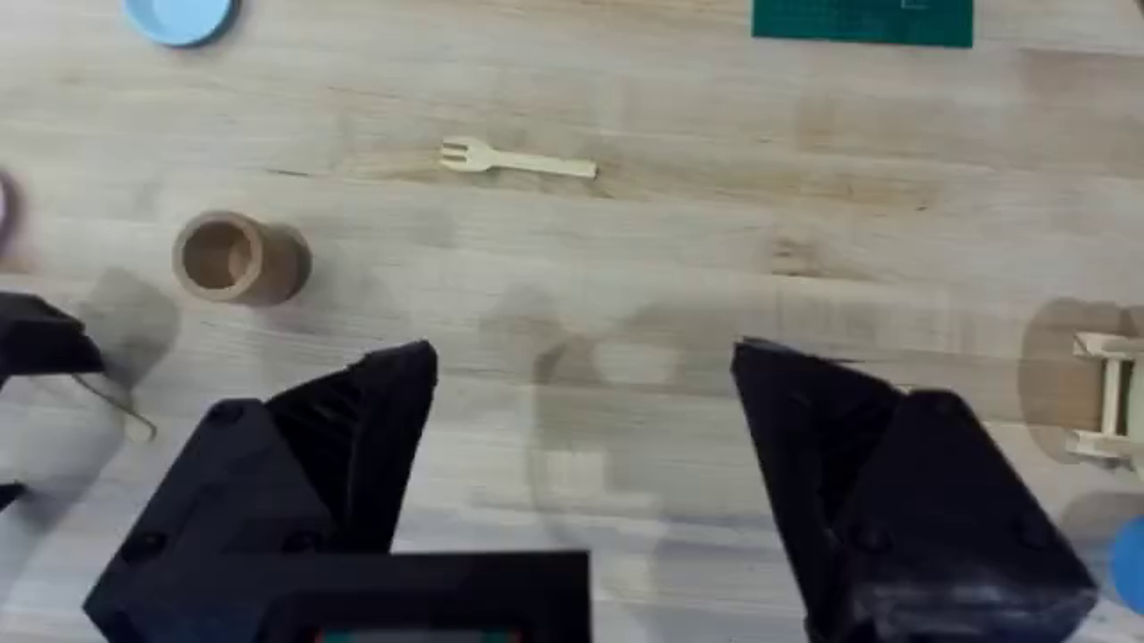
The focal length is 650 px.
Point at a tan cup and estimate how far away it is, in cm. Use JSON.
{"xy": [240, 256], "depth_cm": 44.4}
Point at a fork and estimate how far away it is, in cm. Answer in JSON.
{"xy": [471, 154], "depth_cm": 47.1}
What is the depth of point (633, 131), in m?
0.480
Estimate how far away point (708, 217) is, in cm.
47.7
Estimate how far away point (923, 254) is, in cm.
47.7
